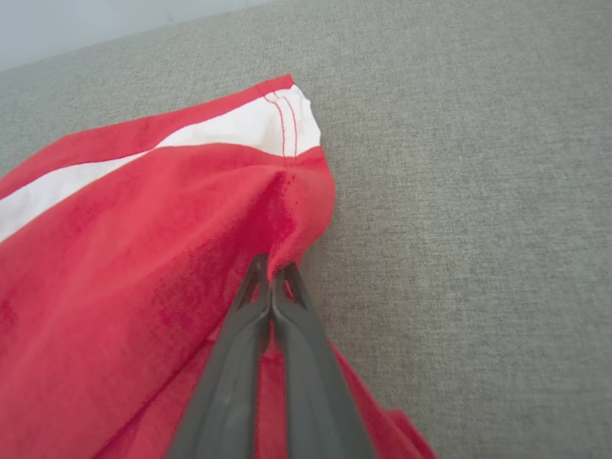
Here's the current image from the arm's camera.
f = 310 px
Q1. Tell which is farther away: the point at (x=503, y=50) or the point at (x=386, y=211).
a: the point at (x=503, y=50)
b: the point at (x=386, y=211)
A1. a: the point at (x=503, y=50)

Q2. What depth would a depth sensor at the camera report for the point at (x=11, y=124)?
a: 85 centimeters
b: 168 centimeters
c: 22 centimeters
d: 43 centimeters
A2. c: 22 centimeters

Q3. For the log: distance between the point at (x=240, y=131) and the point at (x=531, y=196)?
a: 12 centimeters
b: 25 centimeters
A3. a: 12 centimeters

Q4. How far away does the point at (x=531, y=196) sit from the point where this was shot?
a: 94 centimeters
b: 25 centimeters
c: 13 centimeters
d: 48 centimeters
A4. c: 13 centimeters

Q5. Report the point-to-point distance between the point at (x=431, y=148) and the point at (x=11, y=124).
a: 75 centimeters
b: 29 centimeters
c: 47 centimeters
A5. b: 29 centimeters

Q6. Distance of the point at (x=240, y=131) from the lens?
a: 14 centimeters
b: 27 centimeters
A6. a: 14 centimeters

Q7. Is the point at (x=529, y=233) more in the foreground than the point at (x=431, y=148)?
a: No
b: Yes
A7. b: Yes

